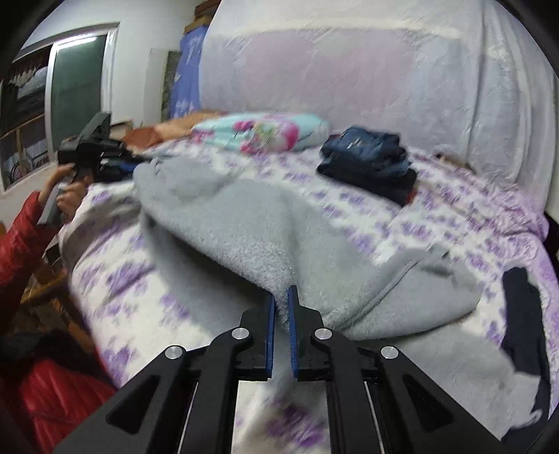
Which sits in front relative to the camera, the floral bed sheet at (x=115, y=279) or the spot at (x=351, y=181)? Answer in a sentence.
Of the two, the floral bed sheet at (x=115, y=279) and the spot at (x=351, y=181), the one nearest the camera is the floral bed sheet at (x=115, y=279).
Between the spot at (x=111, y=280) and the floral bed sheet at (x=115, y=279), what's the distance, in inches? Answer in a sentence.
The vector from the spot at (x=111, y=280) to the floral bed sheet at (x=115, y=279) has a length of 0.3 inches.
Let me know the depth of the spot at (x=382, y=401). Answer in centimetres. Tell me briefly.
The spot at (x=382, y=401) sits 4.8 centimetres from the camera.
